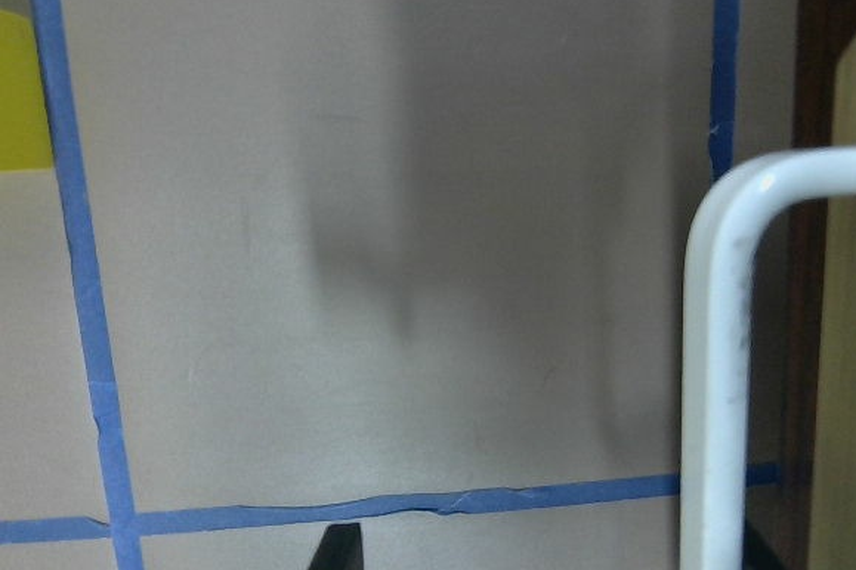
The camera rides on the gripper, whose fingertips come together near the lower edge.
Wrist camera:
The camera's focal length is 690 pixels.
In its own frame, the gripper should go toward the white handle by 4.2 centimetres right and 7.7 centimetres up.
